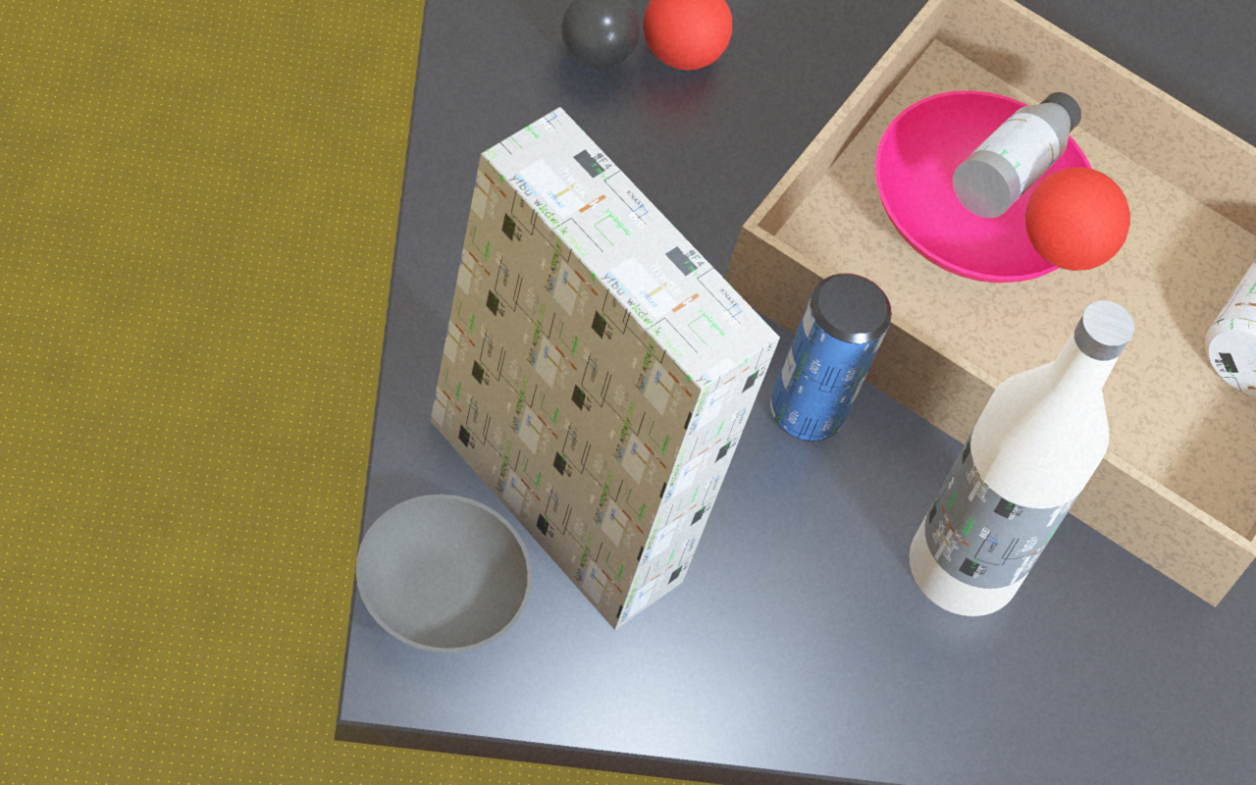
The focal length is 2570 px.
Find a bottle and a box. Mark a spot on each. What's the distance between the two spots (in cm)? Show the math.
Bottle: at (1020, 471), depth: about 153.6 cm
Box: at (594, 366), depth: about 147.3 cm
Gap across the image: about 26.1 cm
Depth gap = 153.6 - 147.3 = 6.3 cm
Straight-line distance = sqrt(gap across the image^2 + depth gap^2) = sqrt(26.1^2 + 6.3^2) = 26.8 cm
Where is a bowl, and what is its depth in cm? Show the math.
Location: (444, 573)
Edge pixels: (356, 573), (532, 573)
Span in the image = 532 - 356 = 176 px
True span: about 11.1 cm
Depth = focal length * true span / span in the image = 2570 * 11.1 / 176 = 162.1 cm
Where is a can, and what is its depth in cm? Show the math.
Location: (830, 356)
Edge pixels: (793, 342), (866, 372)
Span in the image = sqrt((866 - 793)^2 + (372 - 342)^2) = 79 px
True span: about 5.1 cm
Depth = focal length * true span / span in the image = 2570 * 5.1 / 79 = 165.9 cm
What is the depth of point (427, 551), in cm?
164.6
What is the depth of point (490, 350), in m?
1.57
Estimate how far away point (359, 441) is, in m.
2.76
